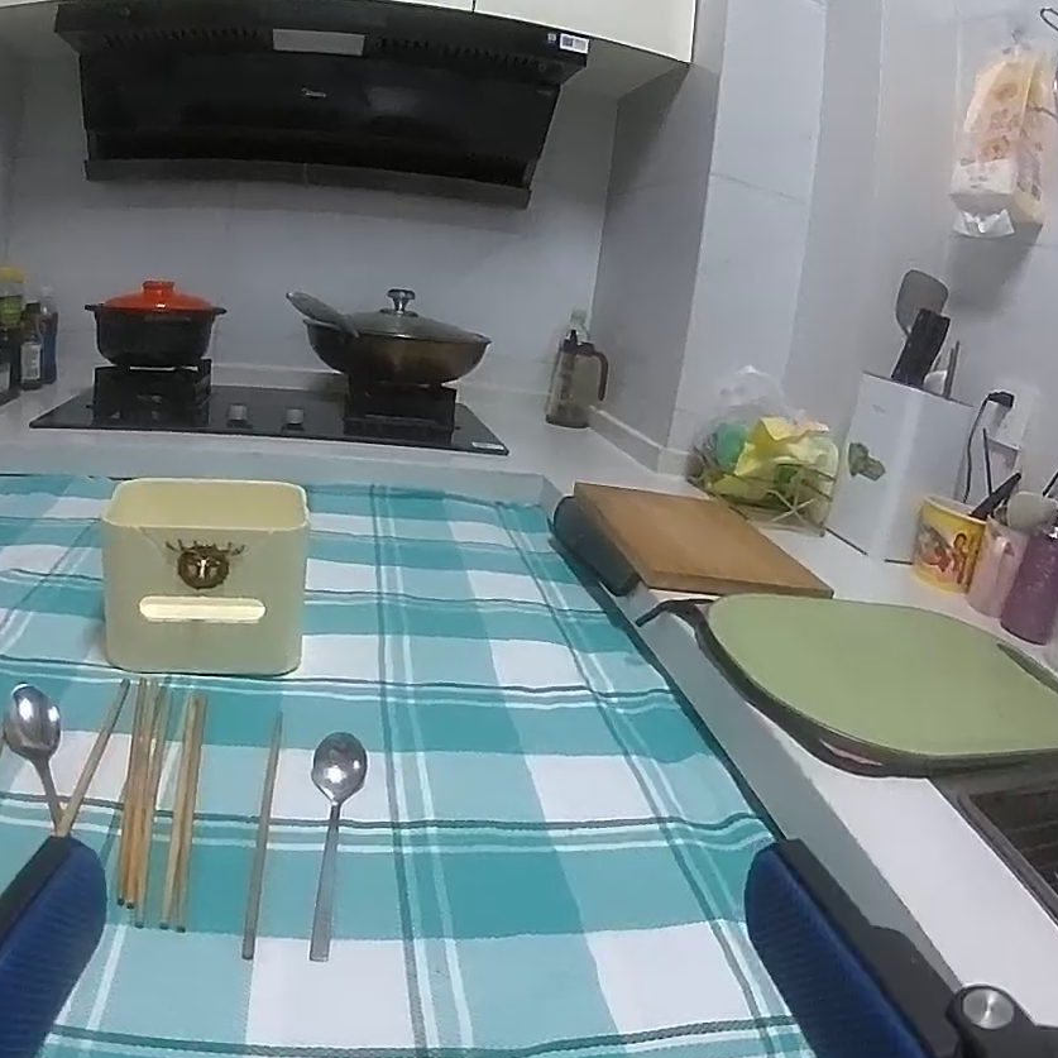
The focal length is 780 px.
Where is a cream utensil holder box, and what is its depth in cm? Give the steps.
Pixel: (206, 561)
Edges: (104, 574), (305, 578)
Span in pixels = sqrt((305 - 104)**2 + (578 - 574)**2) = 201 px
Actual span ~ 15.6 cm
Depth = focal length * actual span / span in pixels = 780 * 15.6 / 201 = 60.5 cm
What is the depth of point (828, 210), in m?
0.991
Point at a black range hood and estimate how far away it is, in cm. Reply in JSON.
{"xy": [283, 87], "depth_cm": 114.9}
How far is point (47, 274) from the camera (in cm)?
139.1
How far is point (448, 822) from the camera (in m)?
0.475
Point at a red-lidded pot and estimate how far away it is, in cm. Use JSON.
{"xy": [157, 328], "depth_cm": 117.4}
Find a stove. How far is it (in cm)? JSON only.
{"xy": [135, 401], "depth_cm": 121.3}
